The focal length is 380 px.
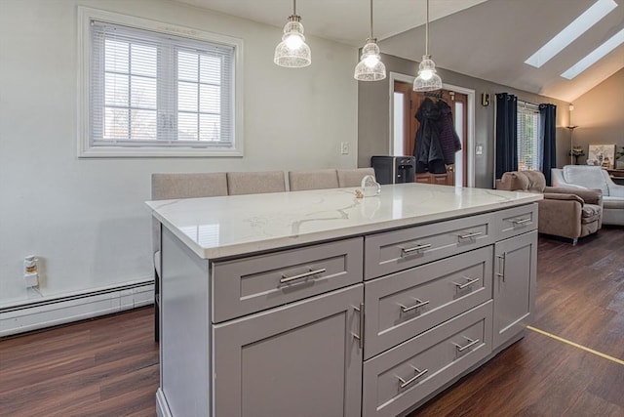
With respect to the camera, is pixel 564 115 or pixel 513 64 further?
pixel 564 115

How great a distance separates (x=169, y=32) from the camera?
2719 mm

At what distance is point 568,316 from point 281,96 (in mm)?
2758

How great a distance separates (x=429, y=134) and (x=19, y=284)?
171 inches

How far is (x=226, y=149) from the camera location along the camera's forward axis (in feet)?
10.0

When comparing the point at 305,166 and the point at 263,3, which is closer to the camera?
the point at 263,3

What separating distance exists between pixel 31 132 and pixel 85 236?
717mm

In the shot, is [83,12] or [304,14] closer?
[83,12]

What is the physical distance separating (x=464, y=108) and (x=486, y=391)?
456 cm

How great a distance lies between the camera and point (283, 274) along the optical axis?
3.55 ft

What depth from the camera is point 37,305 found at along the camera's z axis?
7.79 feet

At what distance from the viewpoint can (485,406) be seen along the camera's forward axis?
1.65m

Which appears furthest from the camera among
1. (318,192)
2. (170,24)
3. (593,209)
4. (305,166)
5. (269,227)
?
(593,209)

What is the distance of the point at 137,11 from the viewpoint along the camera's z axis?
8.48 feet

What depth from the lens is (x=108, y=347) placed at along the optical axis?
218 centimetres

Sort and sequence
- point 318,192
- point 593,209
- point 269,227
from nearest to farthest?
1. point 269,227
2. point 318,192
3. point 593,209

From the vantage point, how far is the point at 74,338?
7.50 feet

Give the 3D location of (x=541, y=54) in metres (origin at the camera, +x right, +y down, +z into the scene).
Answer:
(3.50, -2.35, 5.75)

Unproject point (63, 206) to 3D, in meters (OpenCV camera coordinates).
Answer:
(-1.60, -0.01, 2.44)

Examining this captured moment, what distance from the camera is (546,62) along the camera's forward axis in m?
5.85

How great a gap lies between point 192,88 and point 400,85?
257 centimetres

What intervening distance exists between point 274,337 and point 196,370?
254 mm

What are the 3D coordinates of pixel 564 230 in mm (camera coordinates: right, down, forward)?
(3105, 276, 4652)
